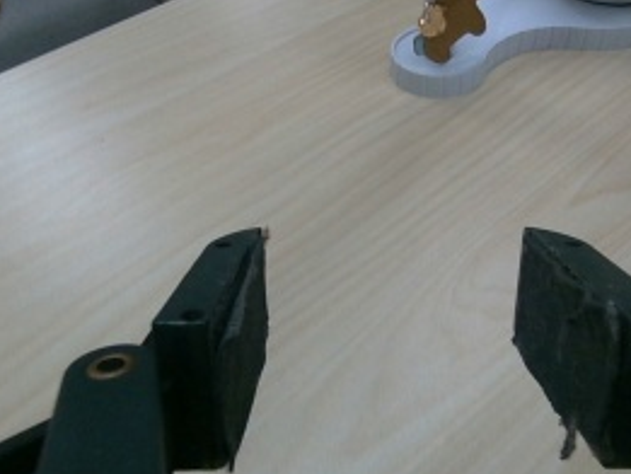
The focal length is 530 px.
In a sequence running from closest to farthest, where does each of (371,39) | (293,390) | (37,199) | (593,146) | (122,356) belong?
(122,356) → (293,390) → (593,146) → (37,199) → (371,39)

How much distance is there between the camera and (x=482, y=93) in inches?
11.78

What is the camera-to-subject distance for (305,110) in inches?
12.20

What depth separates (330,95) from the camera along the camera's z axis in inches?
12.44

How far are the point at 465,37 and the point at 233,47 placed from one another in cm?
15.7

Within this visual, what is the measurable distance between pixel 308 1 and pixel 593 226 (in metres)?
0.269

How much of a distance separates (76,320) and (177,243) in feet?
0.183

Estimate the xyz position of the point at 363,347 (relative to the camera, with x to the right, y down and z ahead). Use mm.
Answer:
(20, 45, 212)

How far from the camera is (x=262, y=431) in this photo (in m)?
0.198

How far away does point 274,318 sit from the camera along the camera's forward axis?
227 millimetres

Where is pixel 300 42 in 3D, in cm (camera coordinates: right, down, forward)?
(-0.9, -13.3, 35.6)

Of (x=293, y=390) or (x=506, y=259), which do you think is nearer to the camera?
(x=293, y=390)

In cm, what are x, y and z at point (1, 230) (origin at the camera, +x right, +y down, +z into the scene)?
(-16.2, -0.3, 27.9)

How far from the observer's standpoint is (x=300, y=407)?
0.660 ft

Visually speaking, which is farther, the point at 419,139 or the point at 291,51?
the point at 291,51

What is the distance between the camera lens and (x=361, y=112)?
302mm

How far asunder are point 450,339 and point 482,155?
0.109m

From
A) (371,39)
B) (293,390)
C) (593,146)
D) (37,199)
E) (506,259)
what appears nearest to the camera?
(293,390)

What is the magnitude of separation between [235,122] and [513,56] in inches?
6.92

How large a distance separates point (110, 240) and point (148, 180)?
0.042 m

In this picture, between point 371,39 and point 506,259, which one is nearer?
point 506,259

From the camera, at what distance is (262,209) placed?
10.48 inches

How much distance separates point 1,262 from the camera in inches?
10.48
